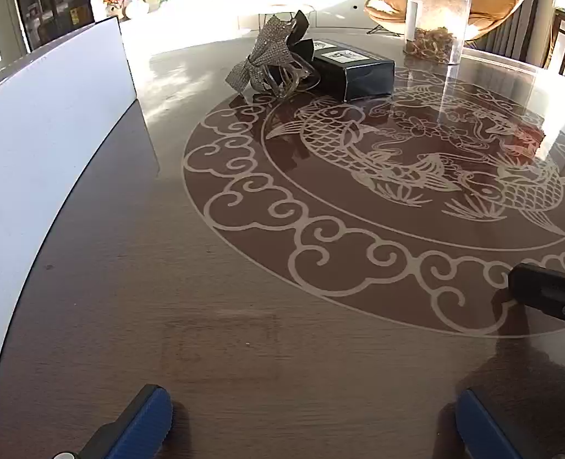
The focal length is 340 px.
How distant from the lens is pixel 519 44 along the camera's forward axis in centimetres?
181.7

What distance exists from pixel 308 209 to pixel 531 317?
126 mm

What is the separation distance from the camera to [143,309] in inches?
5.64

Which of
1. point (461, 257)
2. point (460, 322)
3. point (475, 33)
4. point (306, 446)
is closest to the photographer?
point (306, 446)

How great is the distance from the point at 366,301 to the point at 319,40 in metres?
0.305

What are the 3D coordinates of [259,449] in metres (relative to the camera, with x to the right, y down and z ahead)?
(-0.009, 0.074, 0.098)

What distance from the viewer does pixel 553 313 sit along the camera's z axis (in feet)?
0.327

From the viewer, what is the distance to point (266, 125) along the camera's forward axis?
0.252m

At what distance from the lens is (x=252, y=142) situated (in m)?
0.234

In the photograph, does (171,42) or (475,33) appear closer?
(475,33)

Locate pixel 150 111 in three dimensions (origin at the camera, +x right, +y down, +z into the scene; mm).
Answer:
(-131, -121, 306)

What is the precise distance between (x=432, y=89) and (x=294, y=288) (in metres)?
0.282

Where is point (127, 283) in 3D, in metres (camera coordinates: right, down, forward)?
(-0.078, 0.024, 0.155)

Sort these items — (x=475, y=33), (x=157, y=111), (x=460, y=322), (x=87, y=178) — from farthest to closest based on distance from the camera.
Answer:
(x=475, y=33)
(x=157, y=111)
(x=87, y=178)
(x=460, y=322)

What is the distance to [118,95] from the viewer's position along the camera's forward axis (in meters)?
0.296

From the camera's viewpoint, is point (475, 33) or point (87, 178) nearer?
point (87, 178)

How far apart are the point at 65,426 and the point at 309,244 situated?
141 mm

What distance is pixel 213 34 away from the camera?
7.995 ft

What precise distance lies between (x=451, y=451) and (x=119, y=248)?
0.184 metres

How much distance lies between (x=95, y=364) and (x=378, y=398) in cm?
12.0

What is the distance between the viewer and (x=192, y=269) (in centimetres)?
15.7

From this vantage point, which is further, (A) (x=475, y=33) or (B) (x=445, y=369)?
(A) (x=475, y=33)

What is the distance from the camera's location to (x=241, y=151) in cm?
22.7
